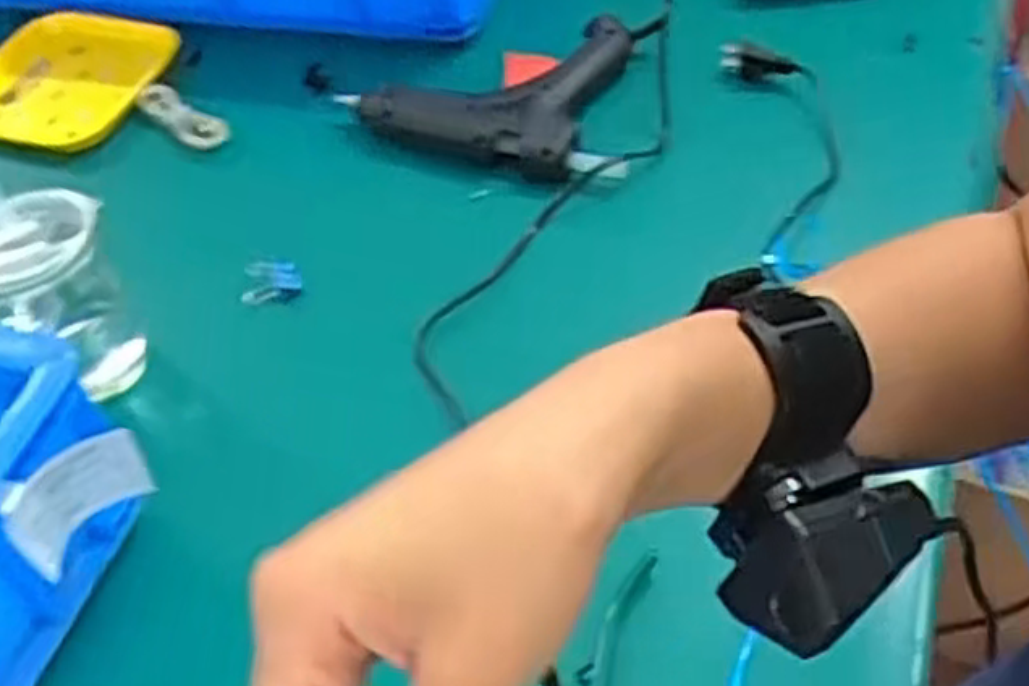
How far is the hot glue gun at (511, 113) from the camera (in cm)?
77.8
